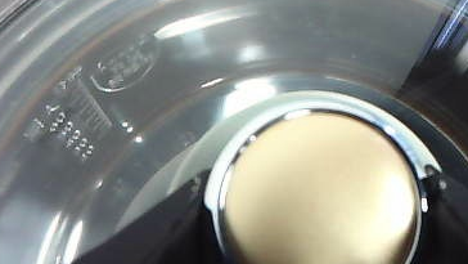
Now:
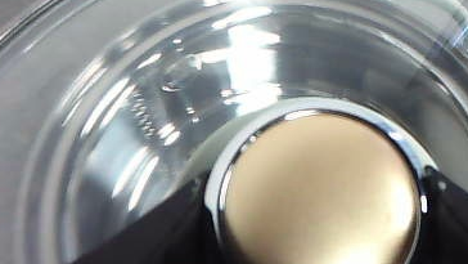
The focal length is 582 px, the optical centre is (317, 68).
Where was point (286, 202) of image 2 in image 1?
moved
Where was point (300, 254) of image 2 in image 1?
moved
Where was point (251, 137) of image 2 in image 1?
moved
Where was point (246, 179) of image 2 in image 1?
moved
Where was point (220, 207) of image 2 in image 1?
moved
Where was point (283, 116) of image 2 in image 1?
moved
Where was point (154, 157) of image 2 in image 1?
out of view
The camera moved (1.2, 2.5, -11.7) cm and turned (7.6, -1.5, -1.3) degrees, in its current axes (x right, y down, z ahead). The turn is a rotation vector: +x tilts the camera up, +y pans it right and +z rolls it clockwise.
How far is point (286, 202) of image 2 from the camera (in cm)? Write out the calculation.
Match in image 1: it moved, so can't triangulate
Depth ≈ 10.7 cm
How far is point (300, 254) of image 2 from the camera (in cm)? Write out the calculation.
Match in image 1: it moved, so can't triangulate
Depth ≈ 10.3 cm
